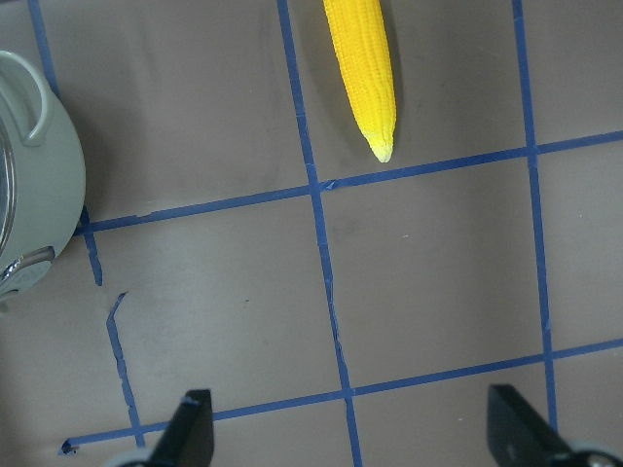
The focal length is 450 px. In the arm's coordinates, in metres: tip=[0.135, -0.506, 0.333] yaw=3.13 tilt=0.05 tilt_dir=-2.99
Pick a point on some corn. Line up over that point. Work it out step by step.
Corn: pixel (355, 19)
Spot straight below the gripper: (313, 258)
Error right in the image ≈ 0.042 m
Error up in the image ≈ 0.229 m
Image right, in the arm's axes = (cos(yaw), sin(yaw)) = (cos(3.13), sin(3.13)) = (-1.000, 0.012)
Image up, in the arm's axes = (-sin(yaw), cos(yaw)) = (-0.012, -1.000)
Move = error right * image right + error up * image up = 0.042 * (-1.000, 0.012) + 0.229 * (-0.012, -1.000) = (-0.045, -0.228) m
Target = tip + move = (0.135, -0.506) + (-0.045, -0.228) = (0.090, -0.734) m
Distance to move = sqrt((-0.045)^2 + (-0.228)^2) = 0.232 m
Lined up already (within 0.02 m)? 0.232 >= 0.02, so no
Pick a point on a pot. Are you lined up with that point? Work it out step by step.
Pot: pixel (42, 161)
Spot straight below the gripper: (313, 258)
Error right in the image ≈ -0.222 m
Error up in the image ≈ 0.103 m
Image right, in the arm's axes = (cos(yaw), sin(yaw)) = (cos(3.13), sin(3.13)) = (-1.000, 0.012)
Image up, in the arm's axes = (-sin(yaw), cos(yaw)) = (-0.012, -1.000)
Move = error right * image right + error up * image up = -0.222 * (-1.000, 0.012) + 0.103 * (-0.012, -1.000) = (0.221, -0.106) m
Target = tip + move = (0.135, -0.506) + (0.221, -0.106) = (0.356, -0.612) m
Distance to move = sqrt(0.221^2 + (-0.106)^2) = 0.245 m
Lined up (within 0.02 m)? 0.245 >= 0.02, so no
